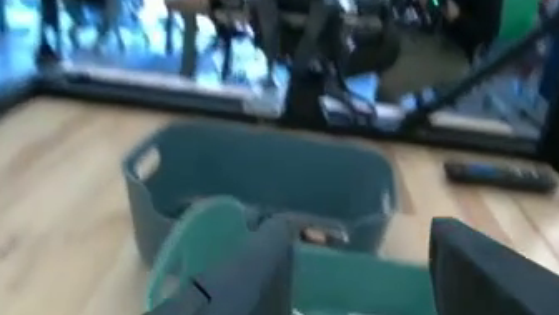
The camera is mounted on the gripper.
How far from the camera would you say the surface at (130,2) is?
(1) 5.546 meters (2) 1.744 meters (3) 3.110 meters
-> (3) 3.110 meters
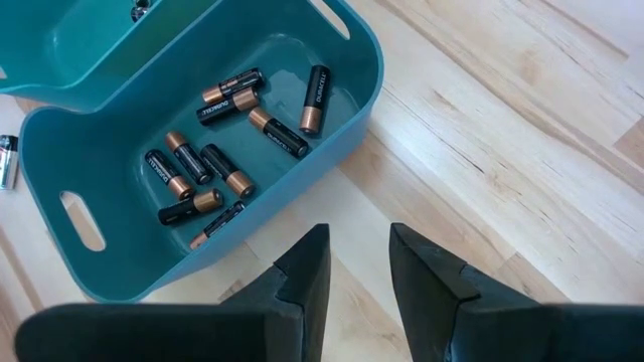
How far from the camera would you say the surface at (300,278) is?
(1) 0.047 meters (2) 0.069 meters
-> (2) 0.069 meters
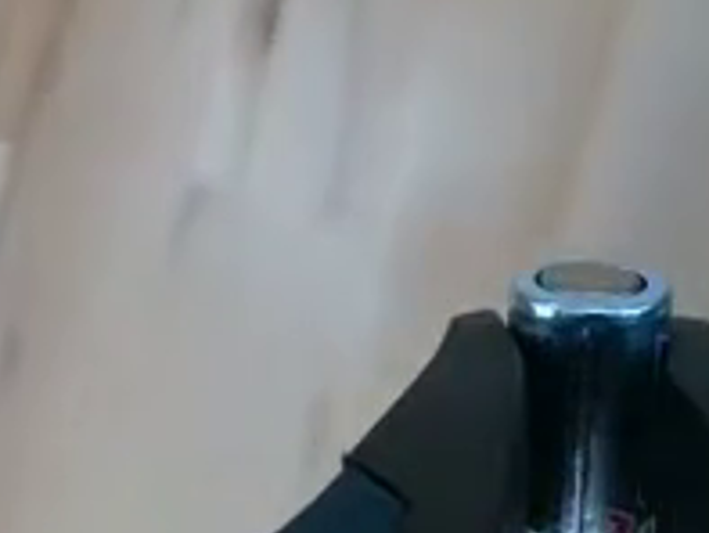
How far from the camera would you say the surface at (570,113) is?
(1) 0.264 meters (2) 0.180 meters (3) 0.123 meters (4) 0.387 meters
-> (1) 0.264 meters
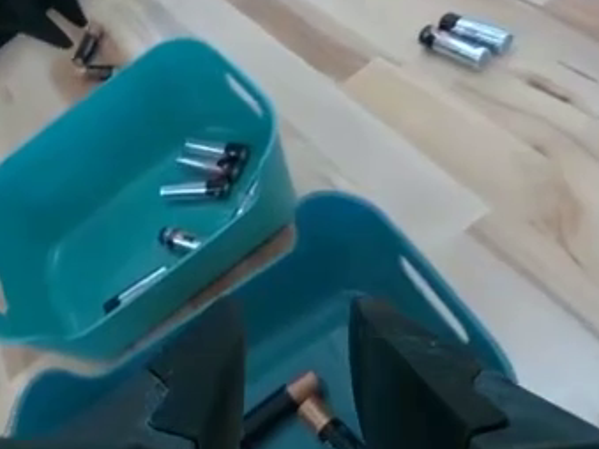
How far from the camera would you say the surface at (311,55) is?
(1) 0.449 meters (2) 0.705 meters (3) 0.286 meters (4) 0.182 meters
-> (1) 0.449 meters
